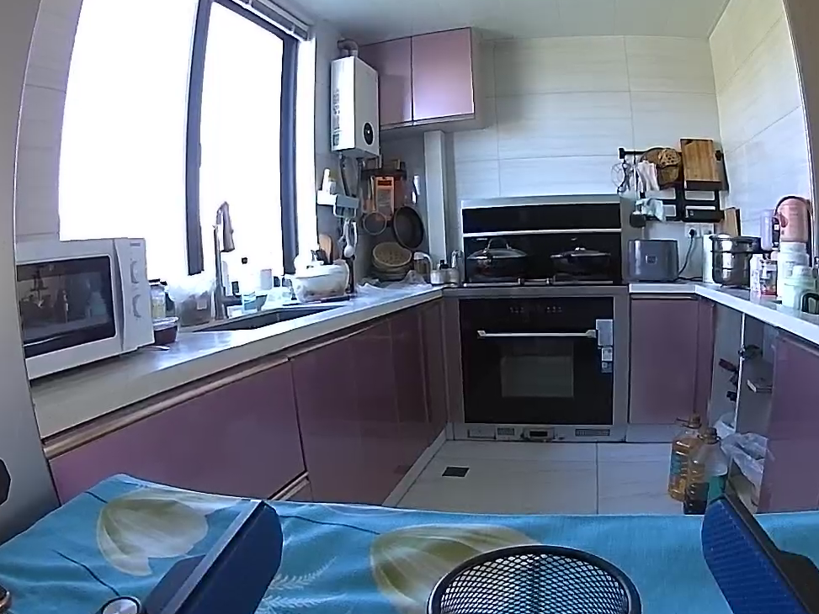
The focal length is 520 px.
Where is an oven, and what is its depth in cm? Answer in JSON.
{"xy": [543, 357], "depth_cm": 250.4}
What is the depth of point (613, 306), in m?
2.38
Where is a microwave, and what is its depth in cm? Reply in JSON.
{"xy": [85, 300], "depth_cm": 77.0}
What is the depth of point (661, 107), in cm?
264.2
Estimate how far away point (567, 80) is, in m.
2.71
